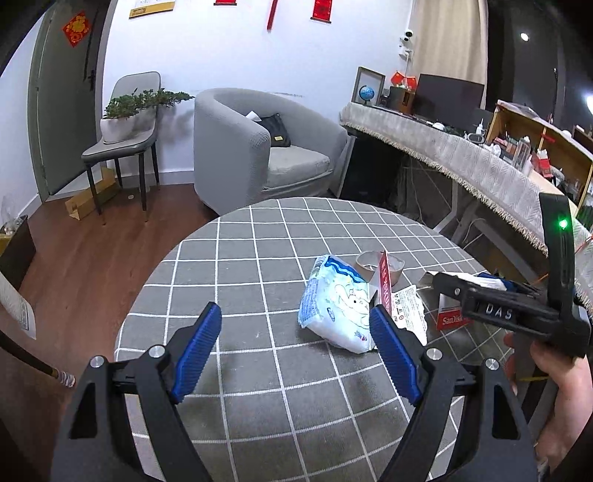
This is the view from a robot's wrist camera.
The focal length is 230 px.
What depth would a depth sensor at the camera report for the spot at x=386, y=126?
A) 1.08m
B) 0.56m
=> A
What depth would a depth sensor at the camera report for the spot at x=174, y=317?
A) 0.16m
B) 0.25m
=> A
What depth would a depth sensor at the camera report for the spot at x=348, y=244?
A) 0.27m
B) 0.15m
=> A
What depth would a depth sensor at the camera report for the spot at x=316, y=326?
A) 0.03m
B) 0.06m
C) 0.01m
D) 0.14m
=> D
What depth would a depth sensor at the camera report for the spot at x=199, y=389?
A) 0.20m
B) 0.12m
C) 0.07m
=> B
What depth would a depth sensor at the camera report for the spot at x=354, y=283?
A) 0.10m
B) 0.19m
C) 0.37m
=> B
